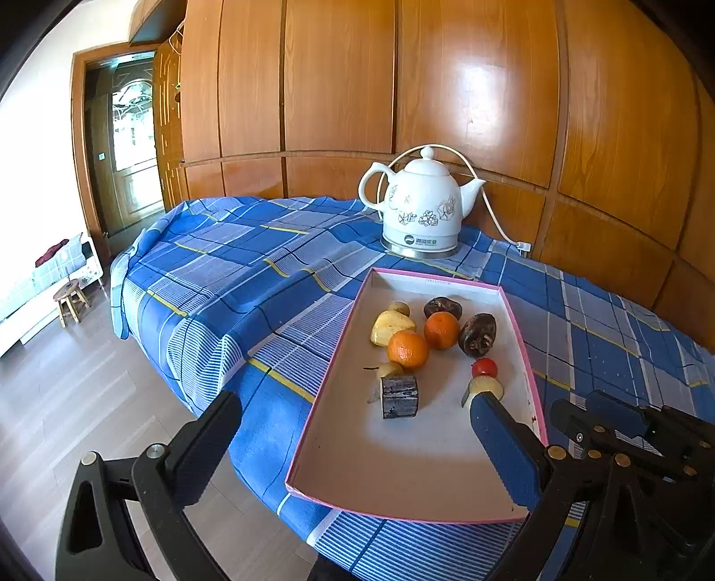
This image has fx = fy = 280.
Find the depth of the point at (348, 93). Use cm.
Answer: 54.3cm
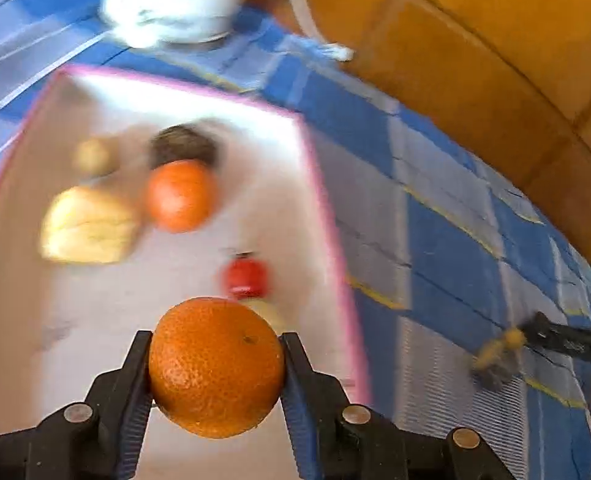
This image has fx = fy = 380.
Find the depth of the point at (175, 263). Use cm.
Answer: 19.5cm
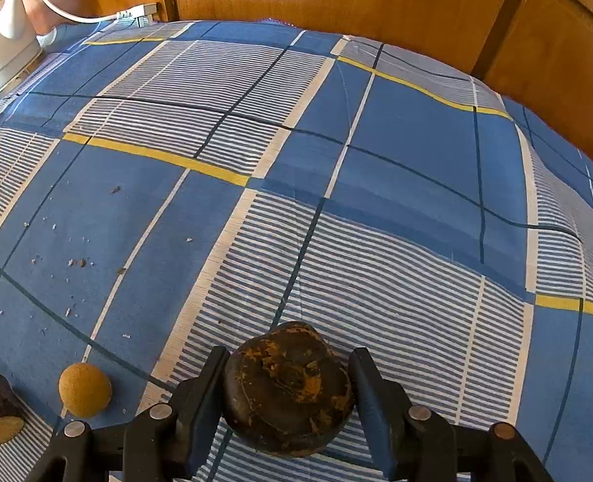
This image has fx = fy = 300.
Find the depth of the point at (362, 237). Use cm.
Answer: 14.5cm
